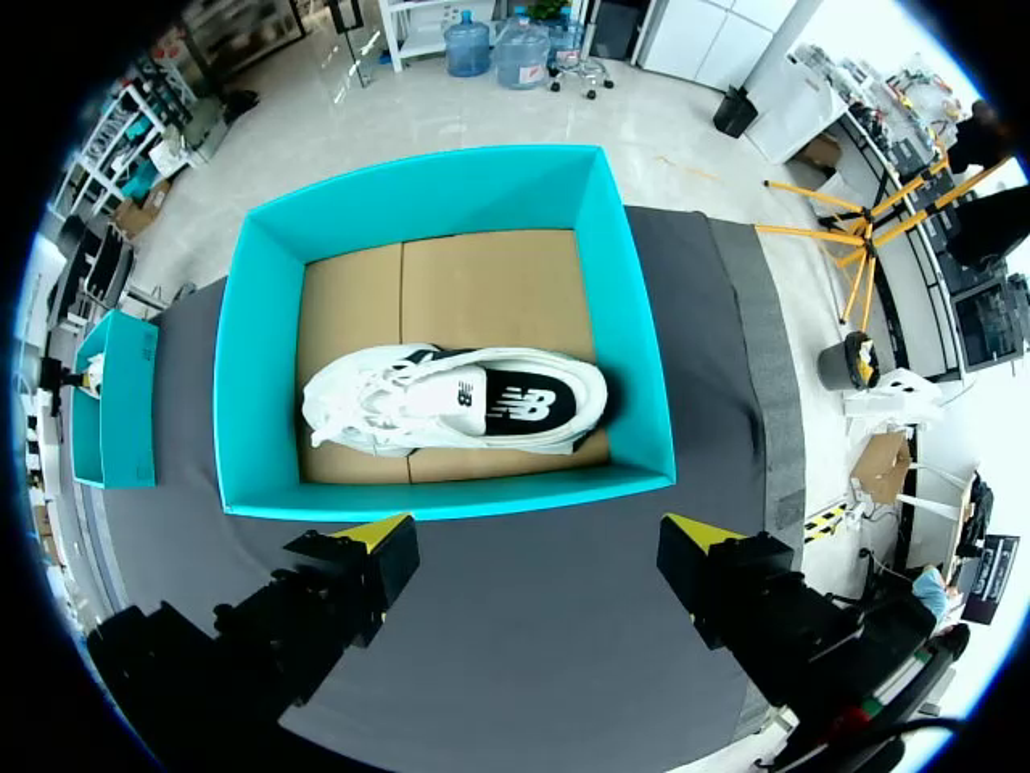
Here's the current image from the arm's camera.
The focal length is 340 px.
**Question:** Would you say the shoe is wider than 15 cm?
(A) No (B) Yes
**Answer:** A

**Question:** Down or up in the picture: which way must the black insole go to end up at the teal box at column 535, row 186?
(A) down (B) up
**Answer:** B

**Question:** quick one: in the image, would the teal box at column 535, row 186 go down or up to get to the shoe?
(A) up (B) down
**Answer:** B

